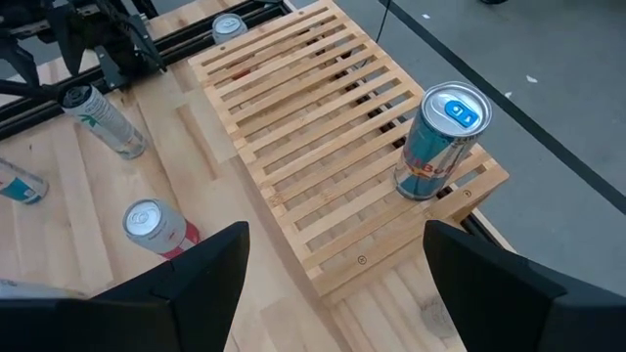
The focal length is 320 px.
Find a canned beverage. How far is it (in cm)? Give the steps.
Position in the image: (451, 121)
Opposite edges: (409, 129), (466, 153)
Apparent size = sqrt((466 - 409)^2 + (153 - 129)^2) = 62 px
Physical size ≈ 4.9 cm
Depth = focal length * physical size / apparent size = 320 * 4.9 / 62 = 25.3 cm
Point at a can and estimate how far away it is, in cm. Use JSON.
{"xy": [83, 102], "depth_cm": 48.0}
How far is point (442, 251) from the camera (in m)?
0.095
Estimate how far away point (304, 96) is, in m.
0.449
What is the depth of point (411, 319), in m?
0.457
